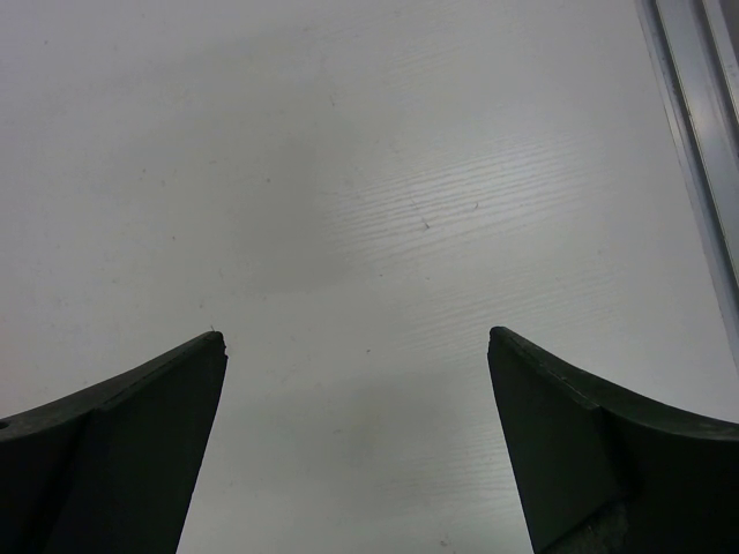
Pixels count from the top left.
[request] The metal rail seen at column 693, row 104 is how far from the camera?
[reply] It's 31.2 cm away.
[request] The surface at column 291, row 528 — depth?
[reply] 33.7 cm or so.
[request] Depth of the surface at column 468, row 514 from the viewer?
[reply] Around 32.2 cm.
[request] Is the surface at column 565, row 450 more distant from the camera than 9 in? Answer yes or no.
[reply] no
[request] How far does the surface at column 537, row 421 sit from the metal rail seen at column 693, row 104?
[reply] Roughly 31.7 cm in a straight line.
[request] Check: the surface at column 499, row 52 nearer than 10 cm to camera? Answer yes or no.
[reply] no
